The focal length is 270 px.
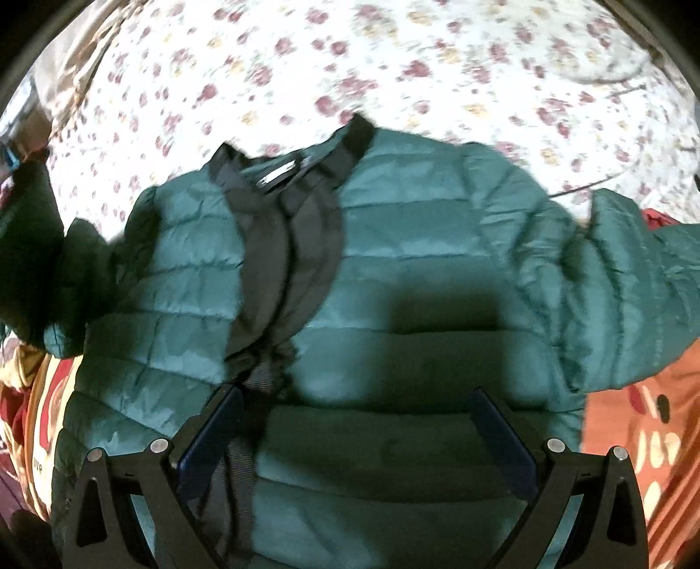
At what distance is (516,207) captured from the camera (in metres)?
0.166

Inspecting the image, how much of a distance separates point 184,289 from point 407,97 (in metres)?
0.290

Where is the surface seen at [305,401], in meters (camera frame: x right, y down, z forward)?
(-0.027, 0.052, 0.146)

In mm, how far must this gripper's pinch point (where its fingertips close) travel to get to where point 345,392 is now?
19

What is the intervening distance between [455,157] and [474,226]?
0.232ft

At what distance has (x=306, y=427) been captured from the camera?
0.442 feet

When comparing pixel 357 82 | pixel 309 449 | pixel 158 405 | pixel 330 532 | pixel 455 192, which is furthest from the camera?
pixel 357 82

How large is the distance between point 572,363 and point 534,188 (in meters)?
0.149

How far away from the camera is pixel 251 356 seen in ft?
0.510

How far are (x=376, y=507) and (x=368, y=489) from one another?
10 millimetres

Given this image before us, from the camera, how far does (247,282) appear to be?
188mm

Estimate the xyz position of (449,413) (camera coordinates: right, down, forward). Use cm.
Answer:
(5.3, 5.6, 13.2)

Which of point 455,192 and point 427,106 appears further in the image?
point 427,106

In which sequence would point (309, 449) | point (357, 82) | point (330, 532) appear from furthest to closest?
point (357, 82) > point (309, 449) > point (330, 532)

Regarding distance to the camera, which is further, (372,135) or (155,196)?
(155,196)

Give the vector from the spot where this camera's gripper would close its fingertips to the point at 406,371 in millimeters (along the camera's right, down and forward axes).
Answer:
(29, -2, 17)

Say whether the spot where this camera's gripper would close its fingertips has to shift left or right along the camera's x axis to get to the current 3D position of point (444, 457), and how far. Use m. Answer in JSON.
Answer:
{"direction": "right", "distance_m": 0.045}

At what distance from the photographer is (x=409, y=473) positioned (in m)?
0.114

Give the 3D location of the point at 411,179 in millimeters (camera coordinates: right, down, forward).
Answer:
(47, -104, 194)

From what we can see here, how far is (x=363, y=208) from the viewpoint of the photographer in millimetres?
200

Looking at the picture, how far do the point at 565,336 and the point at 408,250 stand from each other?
4.65 inches

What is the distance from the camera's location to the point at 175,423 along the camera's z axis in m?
0.139

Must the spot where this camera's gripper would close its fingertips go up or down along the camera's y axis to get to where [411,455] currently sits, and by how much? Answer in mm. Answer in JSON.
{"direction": "down", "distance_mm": 37}

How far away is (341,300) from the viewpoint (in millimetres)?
174

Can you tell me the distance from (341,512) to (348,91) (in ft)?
1.142

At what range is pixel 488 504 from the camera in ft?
0.316

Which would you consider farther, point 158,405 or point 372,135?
point 372,135
